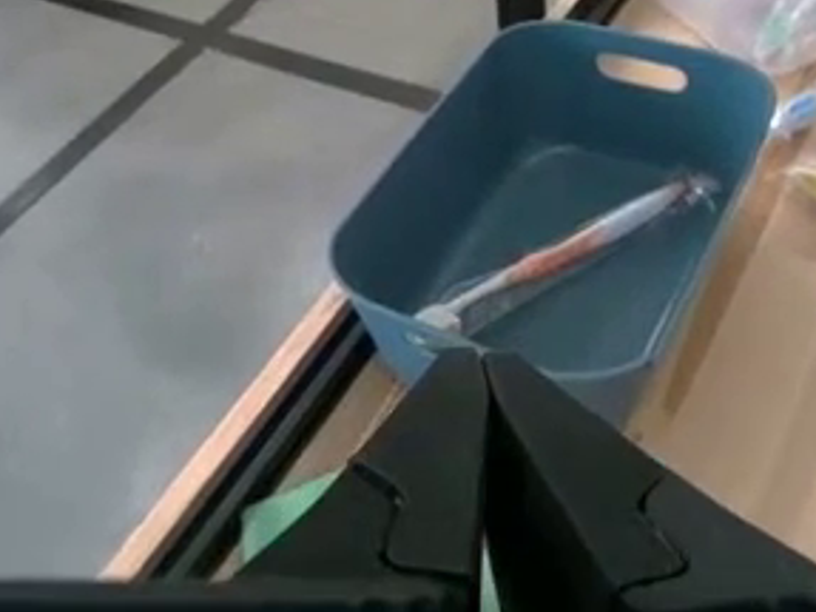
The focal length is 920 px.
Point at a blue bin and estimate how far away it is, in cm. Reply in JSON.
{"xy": [564, 214], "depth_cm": 48.4}
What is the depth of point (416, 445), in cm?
7.9
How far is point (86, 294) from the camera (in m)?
1.677
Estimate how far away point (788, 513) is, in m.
0.365
